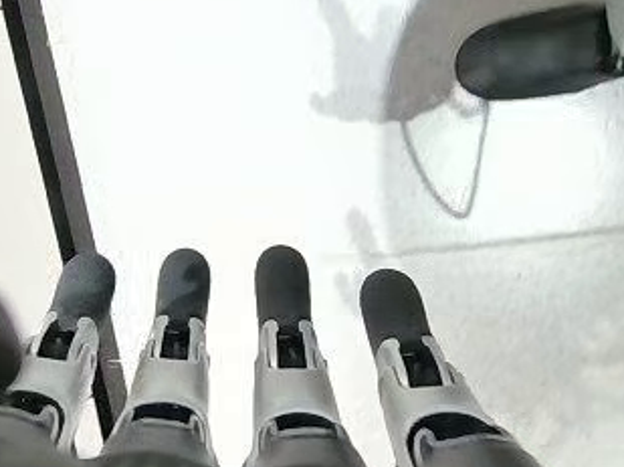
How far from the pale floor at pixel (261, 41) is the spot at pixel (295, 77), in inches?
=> 1.9 in
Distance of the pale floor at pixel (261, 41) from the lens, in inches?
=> 23.5 in
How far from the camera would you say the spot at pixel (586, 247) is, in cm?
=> 54.5 cm
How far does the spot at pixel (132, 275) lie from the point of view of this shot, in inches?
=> 25.5 in
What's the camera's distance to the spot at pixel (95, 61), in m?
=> 0.625 m
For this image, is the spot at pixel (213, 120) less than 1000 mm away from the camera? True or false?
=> true
